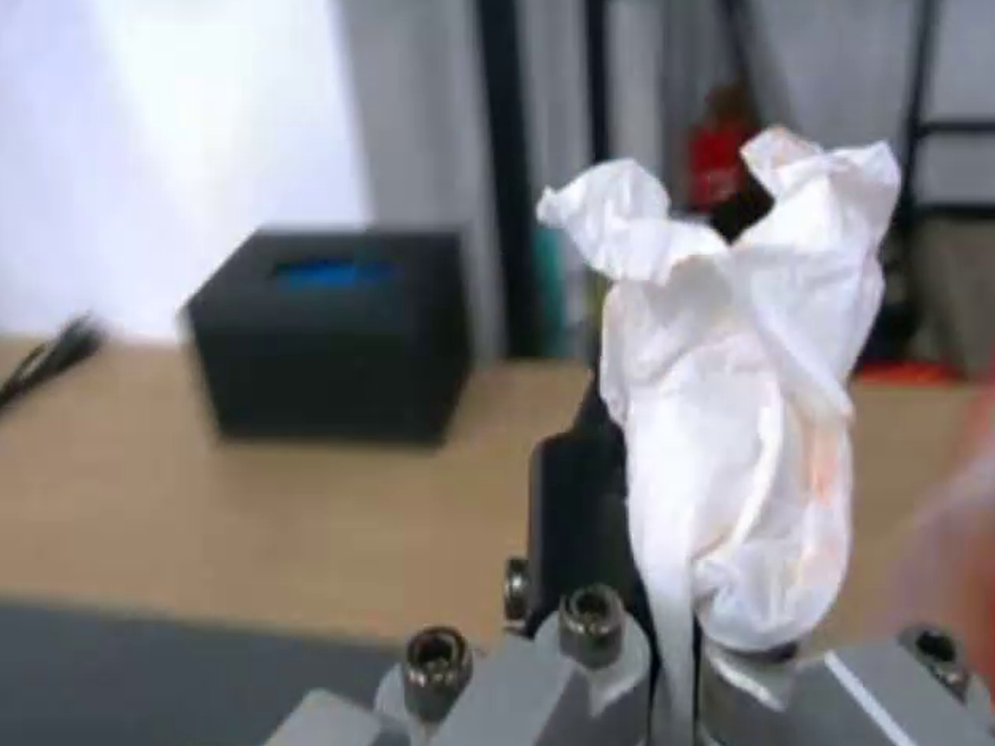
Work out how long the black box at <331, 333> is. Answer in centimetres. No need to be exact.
Approx. 22 centimeters

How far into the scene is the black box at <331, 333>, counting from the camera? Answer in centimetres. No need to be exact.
Approx. 59 centimeters

